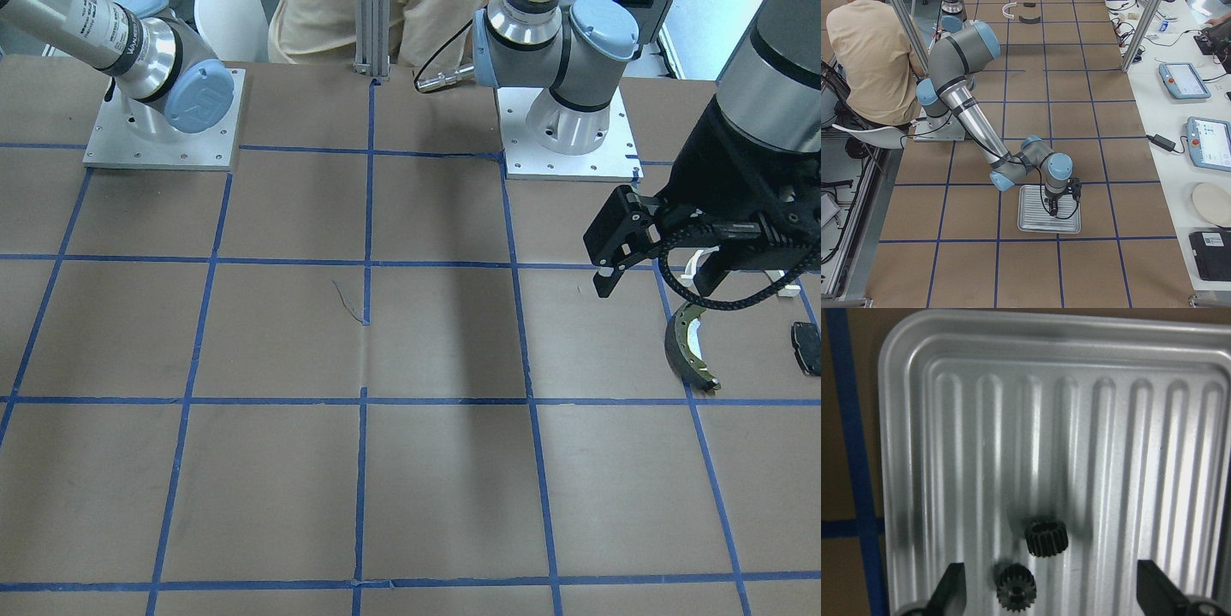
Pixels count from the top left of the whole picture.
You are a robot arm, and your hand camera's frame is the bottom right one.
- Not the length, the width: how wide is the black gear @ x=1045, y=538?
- roughly 0.022 meters
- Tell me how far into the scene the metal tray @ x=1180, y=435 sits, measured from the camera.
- roughly 0.170 meters
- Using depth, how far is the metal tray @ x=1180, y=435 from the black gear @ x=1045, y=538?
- roughly 0.097 meters
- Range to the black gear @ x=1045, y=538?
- roughly 0.154 meters
